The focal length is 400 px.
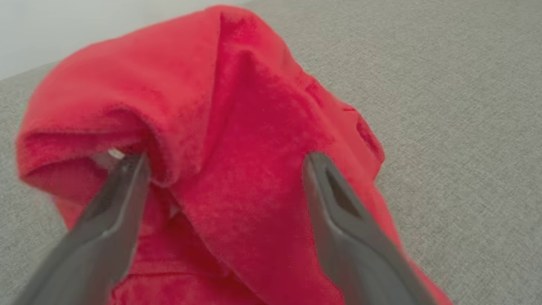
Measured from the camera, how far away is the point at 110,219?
0.258 feet

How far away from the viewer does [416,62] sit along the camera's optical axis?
272 millimetres

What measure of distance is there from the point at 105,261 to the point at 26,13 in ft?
1.395

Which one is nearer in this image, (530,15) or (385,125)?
(385,125)

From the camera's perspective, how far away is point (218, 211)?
0.113m

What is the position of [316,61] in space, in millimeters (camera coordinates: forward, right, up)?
(270, 30, 62)

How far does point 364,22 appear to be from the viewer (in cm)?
31.7

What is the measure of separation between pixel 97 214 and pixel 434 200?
0.156 meters

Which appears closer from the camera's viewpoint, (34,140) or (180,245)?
(34,140)

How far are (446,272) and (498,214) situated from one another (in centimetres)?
4.3

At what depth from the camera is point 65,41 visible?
17.11 inches

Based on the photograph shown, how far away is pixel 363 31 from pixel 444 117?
107 mm

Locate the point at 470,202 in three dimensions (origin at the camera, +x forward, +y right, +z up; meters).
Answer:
(0.190, 0.092, -0.023)

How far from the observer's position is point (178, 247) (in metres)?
0.124

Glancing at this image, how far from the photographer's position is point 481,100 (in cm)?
24.3

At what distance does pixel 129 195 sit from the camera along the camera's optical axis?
87 millimetres

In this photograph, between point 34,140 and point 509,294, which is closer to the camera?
point 34,140
